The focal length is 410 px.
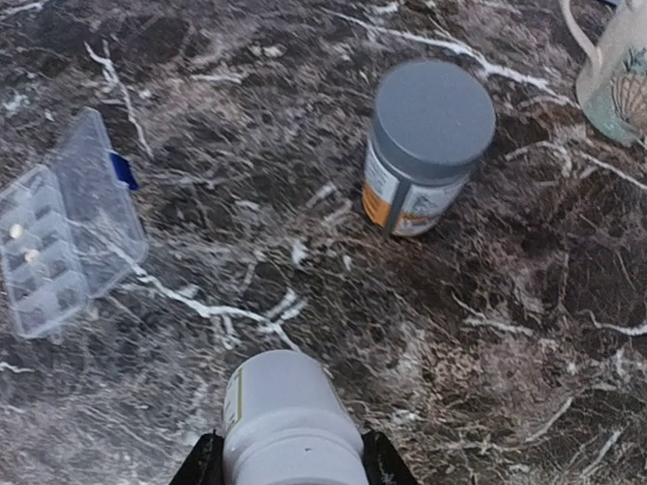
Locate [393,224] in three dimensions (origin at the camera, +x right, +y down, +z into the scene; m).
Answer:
(0.040, -0.011, 0.233)

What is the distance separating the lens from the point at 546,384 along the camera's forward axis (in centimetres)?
22.6

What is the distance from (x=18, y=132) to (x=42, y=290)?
0.534 feet

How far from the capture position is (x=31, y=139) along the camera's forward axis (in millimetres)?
291

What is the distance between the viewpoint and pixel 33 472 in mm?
218

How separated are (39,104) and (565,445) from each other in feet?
1.662

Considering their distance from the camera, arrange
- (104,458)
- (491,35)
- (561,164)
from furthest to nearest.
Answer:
1. (491,35)
2. (561,164)
3. (104,458)

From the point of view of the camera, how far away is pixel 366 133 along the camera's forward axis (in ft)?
0.899

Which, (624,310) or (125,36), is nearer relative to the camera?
(624,310)

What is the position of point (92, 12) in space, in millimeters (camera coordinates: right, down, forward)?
(-234, -241, 327)

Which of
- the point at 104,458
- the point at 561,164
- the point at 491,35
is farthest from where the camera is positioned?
the point at 491,35

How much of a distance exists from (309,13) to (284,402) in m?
0.317

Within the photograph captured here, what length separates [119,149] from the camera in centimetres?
28.1

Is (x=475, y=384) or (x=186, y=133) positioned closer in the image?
(x=475, y=384)

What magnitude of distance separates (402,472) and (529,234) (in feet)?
0.728

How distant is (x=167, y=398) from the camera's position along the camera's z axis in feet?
0.767

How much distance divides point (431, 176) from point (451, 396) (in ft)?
0.460

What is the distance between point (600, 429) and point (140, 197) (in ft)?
1.187

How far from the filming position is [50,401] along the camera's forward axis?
23.3cm

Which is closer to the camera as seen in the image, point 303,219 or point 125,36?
point 303,219

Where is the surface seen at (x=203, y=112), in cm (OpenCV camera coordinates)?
(-8.8, -9.8, 28.5)

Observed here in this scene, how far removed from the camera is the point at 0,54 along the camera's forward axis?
327mm

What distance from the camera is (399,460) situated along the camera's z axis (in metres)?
0.079
